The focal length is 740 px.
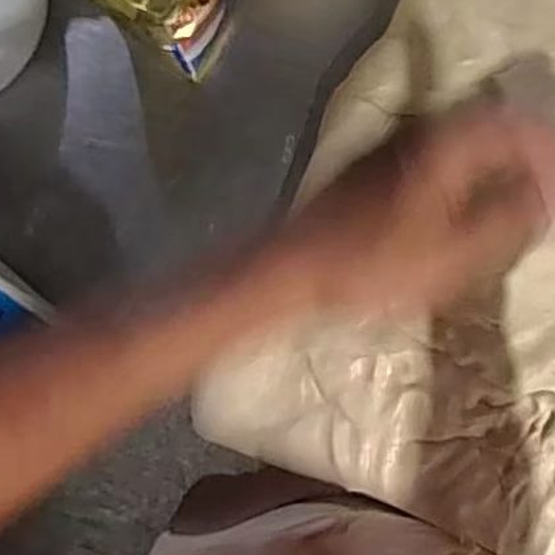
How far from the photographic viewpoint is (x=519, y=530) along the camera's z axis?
0.55 meters

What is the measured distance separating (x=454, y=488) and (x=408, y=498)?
36 millimetres

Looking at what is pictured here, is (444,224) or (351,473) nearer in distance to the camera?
(444,224)

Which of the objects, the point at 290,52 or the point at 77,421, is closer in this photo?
the point at 77,421

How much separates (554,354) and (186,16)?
372mm

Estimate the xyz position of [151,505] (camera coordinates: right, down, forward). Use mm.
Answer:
(-92, 175, 604)

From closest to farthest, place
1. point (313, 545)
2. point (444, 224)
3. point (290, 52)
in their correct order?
point (444, 224), point (313, 545), point (290, 52)

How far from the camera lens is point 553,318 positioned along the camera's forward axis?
22.20 inches

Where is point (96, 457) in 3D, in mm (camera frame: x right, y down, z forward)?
(-130, 134, 594)

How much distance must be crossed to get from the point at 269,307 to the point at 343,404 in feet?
0.90

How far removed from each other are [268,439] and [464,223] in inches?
12.46

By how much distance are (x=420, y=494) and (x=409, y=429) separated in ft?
0.17

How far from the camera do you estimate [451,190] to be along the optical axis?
312 mm

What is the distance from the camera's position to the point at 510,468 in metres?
0.56

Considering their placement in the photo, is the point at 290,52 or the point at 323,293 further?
the point at 290,52

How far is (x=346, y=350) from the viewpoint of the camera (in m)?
0.57

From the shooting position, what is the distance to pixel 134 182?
0.61 metres

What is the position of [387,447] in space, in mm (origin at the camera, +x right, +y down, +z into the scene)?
(86, 129, 562)

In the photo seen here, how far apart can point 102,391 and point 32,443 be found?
3.0 cm

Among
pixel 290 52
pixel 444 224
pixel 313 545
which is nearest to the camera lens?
pixel 444 224

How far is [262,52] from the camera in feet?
2.07

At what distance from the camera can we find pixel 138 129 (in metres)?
0.62

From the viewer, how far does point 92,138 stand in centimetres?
61.8
